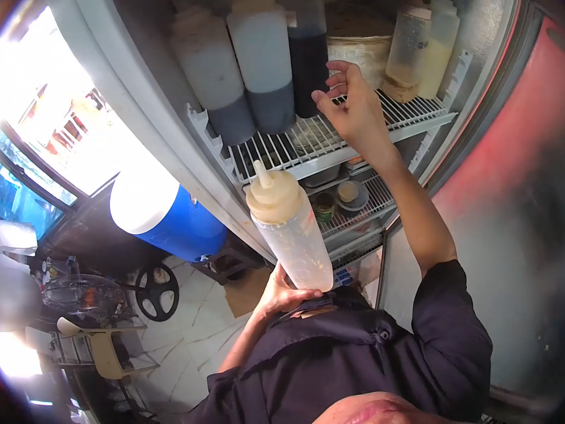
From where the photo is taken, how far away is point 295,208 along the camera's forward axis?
0.711 feet

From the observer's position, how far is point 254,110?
1.123 feet

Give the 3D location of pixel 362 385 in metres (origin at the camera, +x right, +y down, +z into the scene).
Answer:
(0.076, 0.174, 0.152)

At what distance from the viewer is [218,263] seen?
1.494 m

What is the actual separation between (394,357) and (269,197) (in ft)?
0.736

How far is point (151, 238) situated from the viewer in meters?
0.655

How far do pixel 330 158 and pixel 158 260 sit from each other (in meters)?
1.880

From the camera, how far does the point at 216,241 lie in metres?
0.999

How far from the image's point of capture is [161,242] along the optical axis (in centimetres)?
70.4

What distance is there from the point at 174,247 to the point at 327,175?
25.64 inches

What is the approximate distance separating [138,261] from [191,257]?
107.9 cm

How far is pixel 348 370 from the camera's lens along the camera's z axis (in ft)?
0.600

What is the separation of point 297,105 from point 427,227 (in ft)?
0.990

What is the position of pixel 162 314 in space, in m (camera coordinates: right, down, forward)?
(-1.041, 0.881, 1.504)

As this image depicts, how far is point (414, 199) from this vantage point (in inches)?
9.51

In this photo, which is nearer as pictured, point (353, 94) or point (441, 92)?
point (353, 94)

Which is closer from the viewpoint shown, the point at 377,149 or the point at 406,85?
the point at 377,149

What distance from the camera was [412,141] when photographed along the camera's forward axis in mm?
558

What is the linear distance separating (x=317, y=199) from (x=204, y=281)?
117.3 cm

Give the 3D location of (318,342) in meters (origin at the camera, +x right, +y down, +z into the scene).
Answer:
(0.042, 0.163, 0.234)
